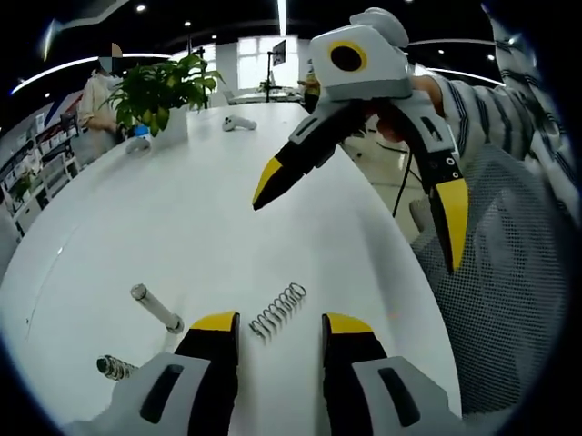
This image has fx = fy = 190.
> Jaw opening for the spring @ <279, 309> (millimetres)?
Something like 18 millimetres.
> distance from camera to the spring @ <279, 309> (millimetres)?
Roughly 145 millimetres.
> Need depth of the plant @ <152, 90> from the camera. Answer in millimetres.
I'd say 341 millimetres.
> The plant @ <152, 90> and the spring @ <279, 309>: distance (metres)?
About 0.619 metres, straight-line.
